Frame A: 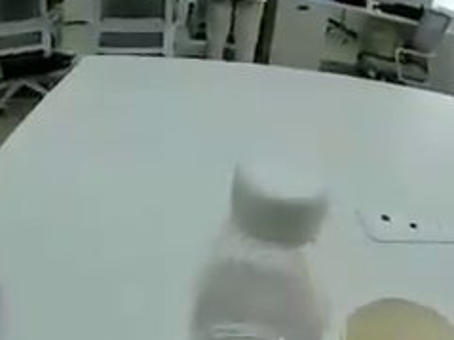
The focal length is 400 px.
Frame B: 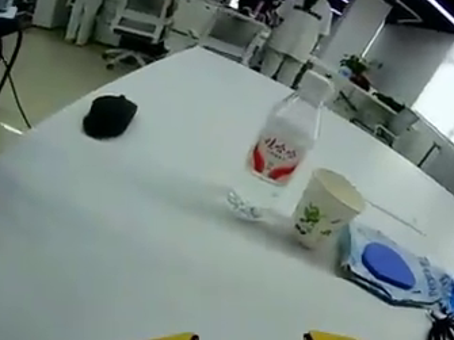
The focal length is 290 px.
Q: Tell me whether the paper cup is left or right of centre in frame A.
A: right
